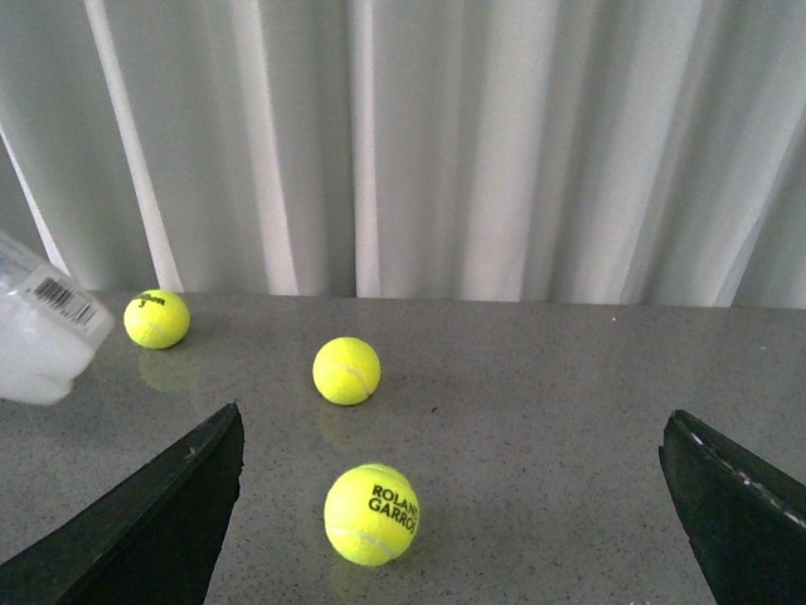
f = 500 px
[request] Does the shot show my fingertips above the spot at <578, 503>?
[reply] Yes.
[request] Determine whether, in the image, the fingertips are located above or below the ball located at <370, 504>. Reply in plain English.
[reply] The fingertips appear above the ball located at <370, 504> in the image.
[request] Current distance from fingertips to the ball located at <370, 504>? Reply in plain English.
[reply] Straight-line range from the fingertips to the ball located at <370, 504>: 10.1 in.
